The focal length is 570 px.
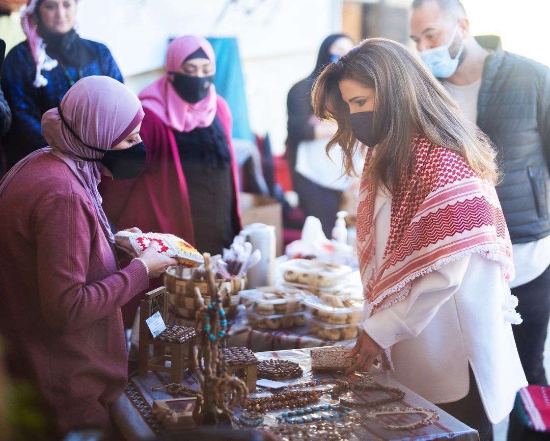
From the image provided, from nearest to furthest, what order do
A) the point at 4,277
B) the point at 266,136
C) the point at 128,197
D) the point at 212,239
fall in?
the point at 4,277 < the point at 128,197 < the point at 212,239 < the point at 266,136

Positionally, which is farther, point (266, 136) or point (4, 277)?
point (266, 136)

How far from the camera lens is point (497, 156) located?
2615 millimetres

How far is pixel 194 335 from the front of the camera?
178cm

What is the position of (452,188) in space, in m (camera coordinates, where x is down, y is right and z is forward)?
(-0.09, 0.53, 1.69)

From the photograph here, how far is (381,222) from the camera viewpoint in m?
1.96

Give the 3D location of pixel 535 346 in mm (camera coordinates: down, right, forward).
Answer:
(579, 1194, 2596)

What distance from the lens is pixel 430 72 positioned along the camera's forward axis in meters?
1.89

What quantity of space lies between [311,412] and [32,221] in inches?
35.3

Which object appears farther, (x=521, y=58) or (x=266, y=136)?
(x=266, y=136)

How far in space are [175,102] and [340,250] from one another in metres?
1.18

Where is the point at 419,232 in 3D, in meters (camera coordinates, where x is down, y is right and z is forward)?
(0.04, 0.44, 1.72)

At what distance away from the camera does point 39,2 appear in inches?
91.0

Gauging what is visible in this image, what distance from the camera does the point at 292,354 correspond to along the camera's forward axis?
6.56ft

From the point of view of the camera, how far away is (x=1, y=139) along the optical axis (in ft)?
7.12

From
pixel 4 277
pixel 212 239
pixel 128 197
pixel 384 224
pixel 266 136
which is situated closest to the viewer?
pixel 4 277

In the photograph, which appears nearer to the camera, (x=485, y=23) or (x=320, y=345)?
(x=320, y=345)

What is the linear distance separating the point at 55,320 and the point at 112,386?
0.97ft

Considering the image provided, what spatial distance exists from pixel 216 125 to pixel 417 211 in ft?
5.70

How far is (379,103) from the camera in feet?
5.99

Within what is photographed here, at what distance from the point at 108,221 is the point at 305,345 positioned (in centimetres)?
92

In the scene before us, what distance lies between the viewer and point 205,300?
2.25 meters

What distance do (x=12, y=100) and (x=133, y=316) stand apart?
1.08 m
